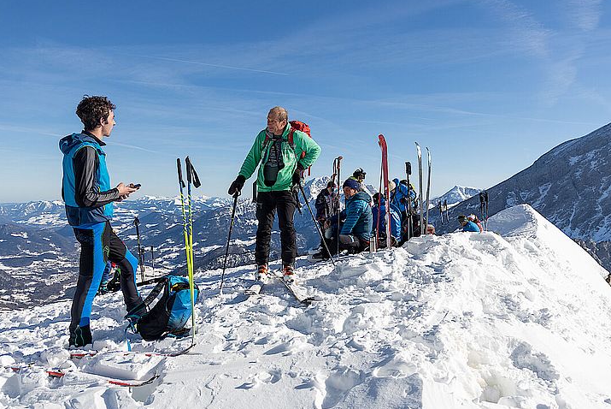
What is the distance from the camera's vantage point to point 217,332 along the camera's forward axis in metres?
5.07

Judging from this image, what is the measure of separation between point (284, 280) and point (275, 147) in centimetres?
218

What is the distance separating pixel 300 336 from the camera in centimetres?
470

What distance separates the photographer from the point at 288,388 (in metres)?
3.50

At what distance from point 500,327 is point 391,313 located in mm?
1294

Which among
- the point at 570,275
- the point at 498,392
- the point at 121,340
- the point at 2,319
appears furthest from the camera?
the point at 570,275

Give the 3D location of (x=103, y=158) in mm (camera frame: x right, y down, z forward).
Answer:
(-2347, -530, 4700)

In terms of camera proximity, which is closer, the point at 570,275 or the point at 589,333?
the point at 589,333

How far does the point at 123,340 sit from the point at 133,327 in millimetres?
260

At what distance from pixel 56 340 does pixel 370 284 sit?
4.60 meters

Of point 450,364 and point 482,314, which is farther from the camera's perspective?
point 482,314

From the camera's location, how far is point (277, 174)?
637 centimetres

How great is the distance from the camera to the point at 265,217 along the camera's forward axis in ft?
21.9

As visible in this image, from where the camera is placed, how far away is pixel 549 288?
749 cm

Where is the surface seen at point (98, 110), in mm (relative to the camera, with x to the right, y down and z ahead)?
(-2395, -1082, 4685)

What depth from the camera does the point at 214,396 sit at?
3.47 meters

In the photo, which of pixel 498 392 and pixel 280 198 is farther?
pixel 280 198

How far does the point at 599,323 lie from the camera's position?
6.80 m

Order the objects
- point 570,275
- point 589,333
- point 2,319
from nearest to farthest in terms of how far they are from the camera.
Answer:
point 589,333
point 2,319
point 570,275

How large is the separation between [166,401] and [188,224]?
259cm

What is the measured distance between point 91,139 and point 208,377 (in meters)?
2.92

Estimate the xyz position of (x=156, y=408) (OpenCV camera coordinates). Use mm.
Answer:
(-1237, 1699, 3325)

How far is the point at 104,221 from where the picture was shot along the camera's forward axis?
4.72 metres
